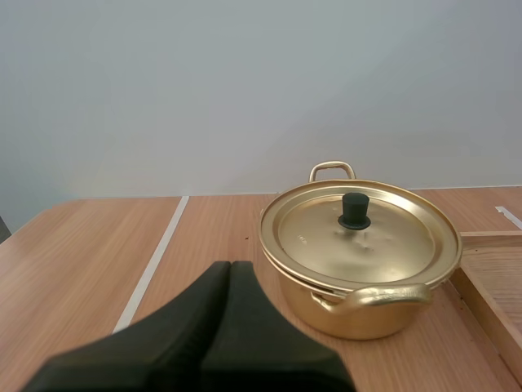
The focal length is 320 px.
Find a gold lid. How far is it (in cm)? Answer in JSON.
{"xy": [410, 244], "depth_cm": 25.4}
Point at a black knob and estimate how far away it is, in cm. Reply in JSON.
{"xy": [354, 220], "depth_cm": 27.0}
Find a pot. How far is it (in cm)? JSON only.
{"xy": [361, 249], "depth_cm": 25.0}
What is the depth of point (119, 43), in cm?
39.4
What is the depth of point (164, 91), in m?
0.424
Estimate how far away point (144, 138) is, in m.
0.459
